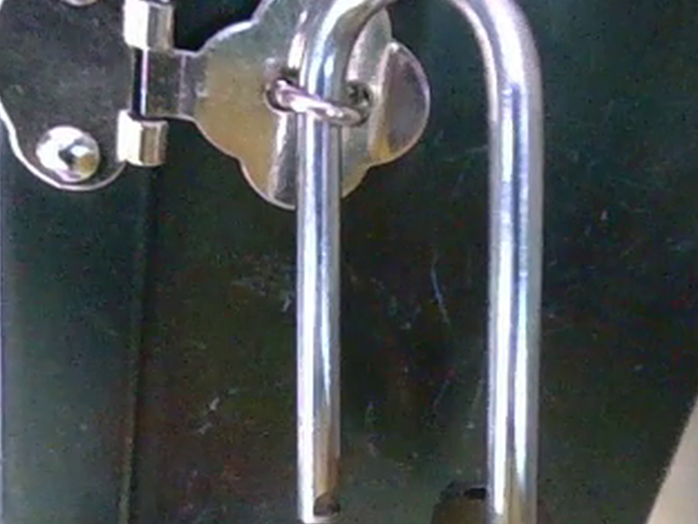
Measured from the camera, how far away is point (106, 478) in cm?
10.7

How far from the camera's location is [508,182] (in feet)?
0.251

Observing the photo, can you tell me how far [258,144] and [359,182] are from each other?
0.011 m

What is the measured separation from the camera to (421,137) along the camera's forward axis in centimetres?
9.4

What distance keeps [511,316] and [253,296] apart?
0.033 meters

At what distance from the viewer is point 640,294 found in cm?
10.7

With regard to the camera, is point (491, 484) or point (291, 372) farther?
point (291, 372)

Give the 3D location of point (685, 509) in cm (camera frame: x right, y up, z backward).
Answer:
(4.5, -3.3, -11.0)

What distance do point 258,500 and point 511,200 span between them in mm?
56

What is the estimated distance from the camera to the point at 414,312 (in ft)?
0.336

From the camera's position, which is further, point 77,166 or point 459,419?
point 459,419

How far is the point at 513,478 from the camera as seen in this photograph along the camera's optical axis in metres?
0.079

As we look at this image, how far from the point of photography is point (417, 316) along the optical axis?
103 millimetres

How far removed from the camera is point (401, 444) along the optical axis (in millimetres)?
109

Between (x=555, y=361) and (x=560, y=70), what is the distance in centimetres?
3.6

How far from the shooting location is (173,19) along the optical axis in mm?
86

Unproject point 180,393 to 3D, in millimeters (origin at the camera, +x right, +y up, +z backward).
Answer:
(-19, -15, -103)

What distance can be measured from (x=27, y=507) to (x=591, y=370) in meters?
0.070

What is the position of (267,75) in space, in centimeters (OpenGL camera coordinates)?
(-0.8, 1.8, -8.8)

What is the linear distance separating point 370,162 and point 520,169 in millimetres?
21
